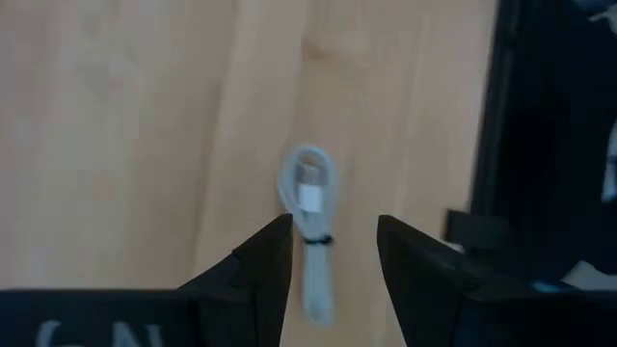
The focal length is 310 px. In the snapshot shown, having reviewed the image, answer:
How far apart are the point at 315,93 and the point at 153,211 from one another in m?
0.138

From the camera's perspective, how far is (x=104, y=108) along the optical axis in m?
0.194

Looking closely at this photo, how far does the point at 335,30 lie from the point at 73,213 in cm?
21.6

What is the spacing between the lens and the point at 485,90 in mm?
268

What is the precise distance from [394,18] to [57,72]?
235 mm

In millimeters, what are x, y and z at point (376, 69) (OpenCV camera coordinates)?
(51, -83, 242)

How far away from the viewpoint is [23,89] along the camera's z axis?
0.598ft

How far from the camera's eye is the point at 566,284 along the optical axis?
0.961ft

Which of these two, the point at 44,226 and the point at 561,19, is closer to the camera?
the point at 44,226

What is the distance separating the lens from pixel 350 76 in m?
0.236

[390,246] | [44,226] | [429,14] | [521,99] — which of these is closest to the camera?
[390,246]

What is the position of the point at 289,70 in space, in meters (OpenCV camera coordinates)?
(-0.015, -0.076, 0.224)

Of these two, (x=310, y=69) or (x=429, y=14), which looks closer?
(x=310, y=69)

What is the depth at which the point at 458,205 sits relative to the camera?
0.265 m

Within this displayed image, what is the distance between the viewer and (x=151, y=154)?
0.202 metres

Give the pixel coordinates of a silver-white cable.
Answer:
[310, 217]

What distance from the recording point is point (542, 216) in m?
0.283

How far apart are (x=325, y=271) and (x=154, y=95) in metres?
0.169
